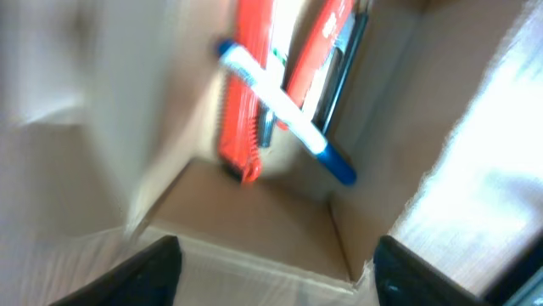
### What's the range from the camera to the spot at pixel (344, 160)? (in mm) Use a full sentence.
In this image, the depth of the spot at pixel (344, 160) is roughly 220 mm.

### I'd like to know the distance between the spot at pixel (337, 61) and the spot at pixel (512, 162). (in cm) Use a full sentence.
The 3D distance between the spot at pixel (337, 61) and the spot at pixel (512, 162) comes to 18.3 cm.

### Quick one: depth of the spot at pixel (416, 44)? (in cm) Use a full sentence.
The spot at pixel (416, 44) appears at a camera distance of 18.8 cm.

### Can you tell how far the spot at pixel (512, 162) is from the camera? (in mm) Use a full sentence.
From the viewpoint of this photo, the spot at pixel (512, 162) is 240 mm away.

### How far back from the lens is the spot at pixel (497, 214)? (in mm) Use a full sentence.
From where the picture was taken, the spot at pixel (497, 214) is about 260 mm away.

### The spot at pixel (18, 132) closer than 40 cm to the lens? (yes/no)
yes

